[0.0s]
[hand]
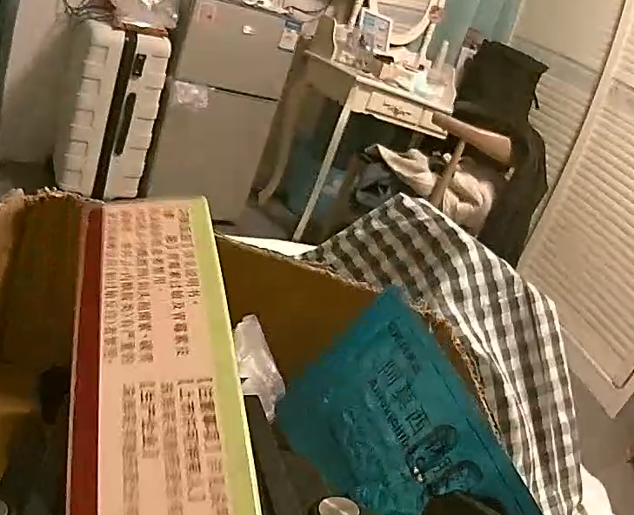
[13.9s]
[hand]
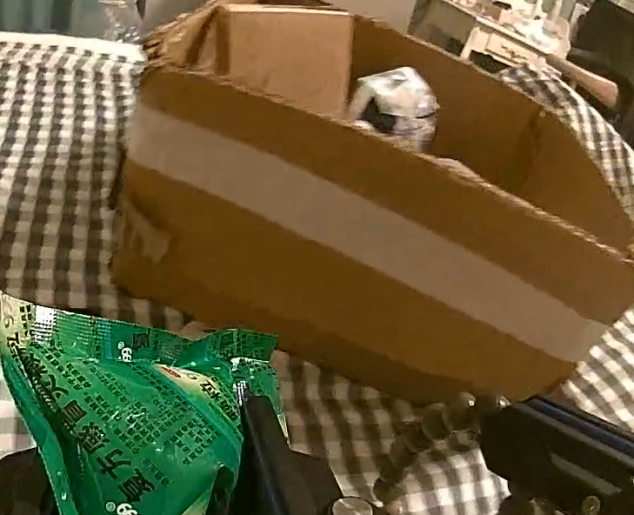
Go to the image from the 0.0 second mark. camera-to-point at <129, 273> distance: 10.7 cm
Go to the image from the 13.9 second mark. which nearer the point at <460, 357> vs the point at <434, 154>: The point at <460, 357>
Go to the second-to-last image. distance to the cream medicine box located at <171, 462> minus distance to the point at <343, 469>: -9.2 cm
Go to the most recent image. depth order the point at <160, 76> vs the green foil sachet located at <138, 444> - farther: The point at <160, 76>
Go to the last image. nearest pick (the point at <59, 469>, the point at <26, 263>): The point at <59, 469>
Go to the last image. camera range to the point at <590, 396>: 32.0 cm
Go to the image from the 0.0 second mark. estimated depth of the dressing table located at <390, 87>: 191.6 cm
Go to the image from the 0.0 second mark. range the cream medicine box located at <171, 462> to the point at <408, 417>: 10.1 cm
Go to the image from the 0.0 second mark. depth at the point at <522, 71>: 226.9 cm
